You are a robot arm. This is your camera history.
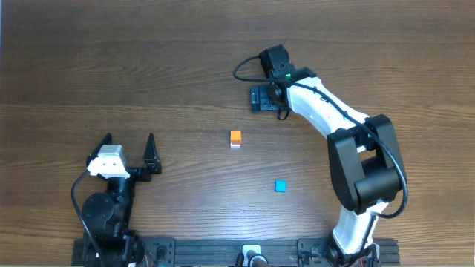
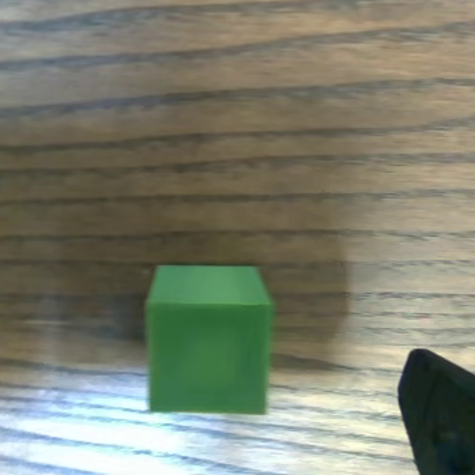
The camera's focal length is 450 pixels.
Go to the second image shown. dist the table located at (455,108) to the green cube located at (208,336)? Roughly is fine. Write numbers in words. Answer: Nine centimetres.
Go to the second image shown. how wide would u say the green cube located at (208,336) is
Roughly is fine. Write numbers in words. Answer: Three centimetres.
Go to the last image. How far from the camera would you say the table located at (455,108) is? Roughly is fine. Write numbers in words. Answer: Eleven centimetres.
